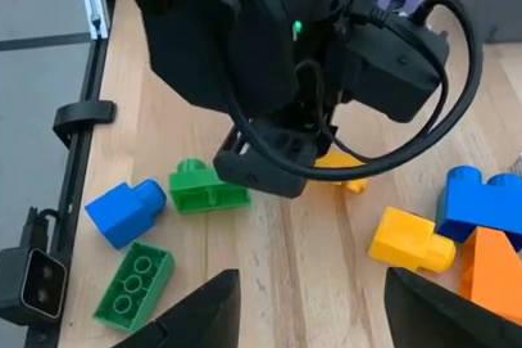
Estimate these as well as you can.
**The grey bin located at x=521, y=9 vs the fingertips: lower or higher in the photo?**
Higher.

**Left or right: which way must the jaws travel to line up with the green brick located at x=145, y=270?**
Left.

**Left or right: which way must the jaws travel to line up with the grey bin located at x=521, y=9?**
Right.

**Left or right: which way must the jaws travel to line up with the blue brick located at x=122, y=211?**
Left.

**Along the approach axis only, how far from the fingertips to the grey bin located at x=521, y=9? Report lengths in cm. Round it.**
Approximately 35cm.

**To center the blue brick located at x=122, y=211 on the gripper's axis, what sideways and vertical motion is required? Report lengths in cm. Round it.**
Left: 13cm, down: 6cm.

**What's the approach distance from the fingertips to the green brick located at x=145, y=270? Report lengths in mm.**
Approximately 186mm.

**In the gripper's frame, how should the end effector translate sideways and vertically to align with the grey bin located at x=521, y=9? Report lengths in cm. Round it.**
Right: 23cm, up: 10cm.

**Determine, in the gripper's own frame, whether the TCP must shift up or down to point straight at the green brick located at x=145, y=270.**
Down.

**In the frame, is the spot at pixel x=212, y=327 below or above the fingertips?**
Below.

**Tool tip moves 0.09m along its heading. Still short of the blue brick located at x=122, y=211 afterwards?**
Yes.

